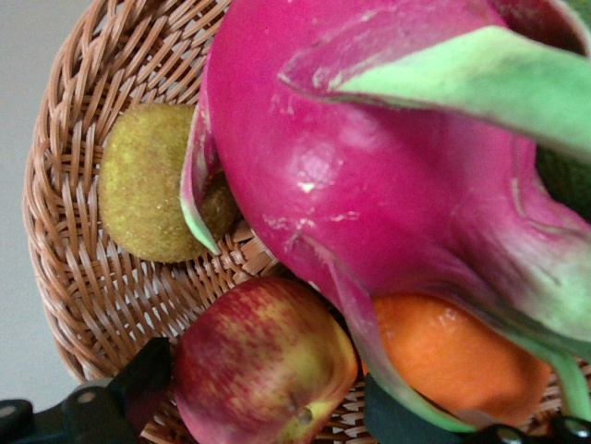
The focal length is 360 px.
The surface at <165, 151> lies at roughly 5.2 in from the camera.
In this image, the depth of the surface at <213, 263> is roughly 7.3 in.
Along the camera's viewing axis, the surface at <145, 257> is 5.8 in out.
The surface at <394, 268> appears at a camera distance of 3.7 in.
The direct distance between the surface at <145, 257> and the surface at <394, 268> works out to 4.1 in.
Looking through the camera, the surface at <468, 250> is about 3.5 in away.
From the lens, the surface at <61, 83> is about 5.4 in away.
